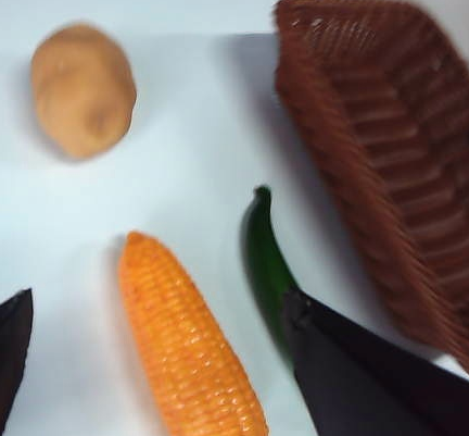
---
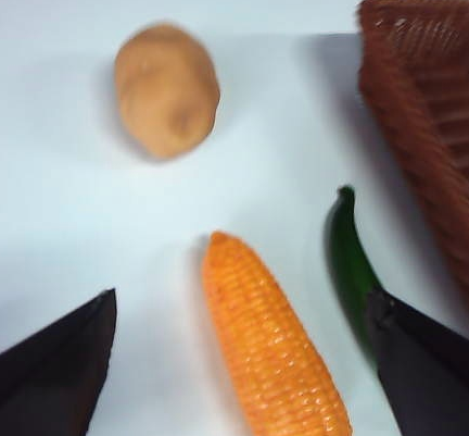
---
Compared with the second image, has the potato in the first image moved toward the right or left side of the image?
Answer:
Left
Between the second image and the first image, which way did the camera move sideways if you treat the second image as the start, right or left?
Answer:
Right
